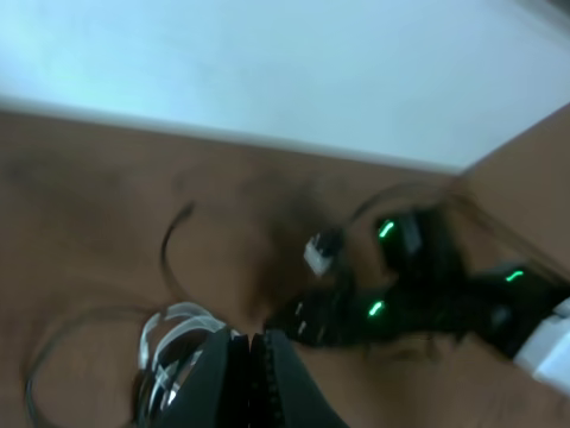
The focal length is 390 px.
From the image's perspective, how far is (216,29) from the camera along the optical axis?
0.45 meters

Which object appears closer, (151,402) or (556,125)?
(151,402)

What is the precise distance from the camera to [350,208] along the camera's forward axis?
28.91 inches

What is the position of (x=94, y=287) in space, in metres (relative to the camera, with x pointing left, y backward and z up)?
(0.215, -0.417, -0.082)

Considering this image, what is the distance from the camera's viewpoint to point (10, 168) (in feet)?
1.38

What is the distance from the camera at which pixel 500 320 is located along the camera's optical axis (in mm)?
308

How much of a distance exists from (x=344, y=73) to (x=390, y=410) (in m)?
0.50

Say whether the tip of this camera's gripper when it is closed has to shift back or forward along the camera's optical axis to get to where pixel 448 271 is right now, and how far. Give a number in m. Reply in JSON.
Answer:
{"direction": "forward", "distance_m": 0.269}

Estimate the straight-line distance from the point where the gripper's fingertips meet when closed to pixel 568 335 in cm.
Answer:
29.1

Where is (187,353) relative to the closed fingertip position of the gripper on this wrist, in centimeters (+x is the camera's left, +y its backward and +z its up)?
(10.5, -34.6, -12.9)

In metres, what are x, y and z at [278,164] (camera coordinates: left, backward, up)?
(0.013, -0.679, 0.086)

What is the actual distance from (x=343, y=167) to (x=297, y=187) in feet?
0.48

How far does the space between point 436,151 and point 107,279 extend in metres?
0.77

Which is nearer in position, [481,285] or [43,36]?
[481,285]

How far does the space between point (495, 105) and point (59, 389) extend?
2.831ft

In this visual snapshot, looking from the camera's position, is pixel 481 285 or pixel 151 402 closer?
pixel 481 285

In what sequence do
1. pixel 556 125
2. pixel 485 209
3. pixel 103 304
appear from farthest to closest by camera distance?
pixel 485 209
pixel 556 125
pixel 103 304

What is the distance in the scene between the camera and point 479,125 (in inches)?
33.69

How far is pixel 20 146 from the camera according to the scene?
1.440ft

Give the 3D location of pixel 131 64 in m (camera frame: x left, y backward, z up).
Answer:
(0.190, -0.460, 0.184)

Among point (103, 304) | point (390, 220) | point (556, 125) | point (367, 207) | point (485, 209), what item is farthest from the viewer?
point (485, 209)

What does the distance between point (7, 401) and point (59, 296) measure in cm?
10.6

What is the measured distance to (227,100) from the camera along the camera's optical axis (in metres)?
0.57

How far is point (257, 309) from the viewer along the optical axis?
0.52 meters

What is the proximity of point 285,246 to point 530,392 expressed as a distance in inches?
22.70

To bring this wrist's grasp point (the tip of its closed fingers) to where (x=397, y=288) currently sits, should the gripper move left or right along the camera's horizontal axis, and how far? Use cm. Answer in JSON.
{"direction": "right", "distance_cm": 11.7}

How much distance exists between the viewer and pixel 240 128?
2.102 ft
